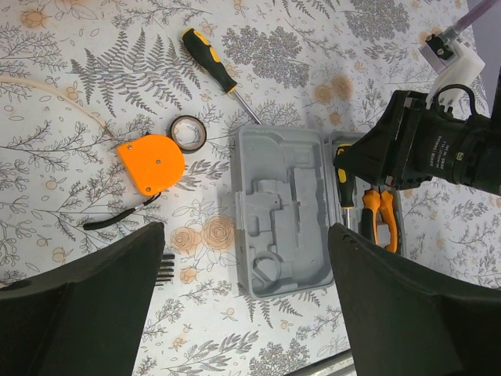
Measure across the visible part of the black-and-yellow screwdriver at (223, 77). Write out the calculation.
Physical size ≈ 13.7 cm
Edge pixels: (186, 30), (260, 124)
Size in pixels = √((260 - 186)² + (124 - 30)²) = 120 px
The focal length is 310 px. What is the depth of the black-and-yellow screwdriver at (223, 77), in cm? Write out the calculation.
Distance = focal length × physical size / size in pixels = 310 × 13.7 / 120 = 35.4 cm
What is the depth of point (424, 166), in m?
0.298
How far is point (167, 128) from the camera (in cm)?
34.2
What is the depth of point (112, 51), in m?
0.328
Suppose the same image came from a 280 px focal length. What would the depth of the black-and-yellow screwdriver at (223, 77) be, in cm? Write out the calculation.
Distance = focal length × physical size / size in pixels = 280 × 13.7 / 120 = 32.0 cm
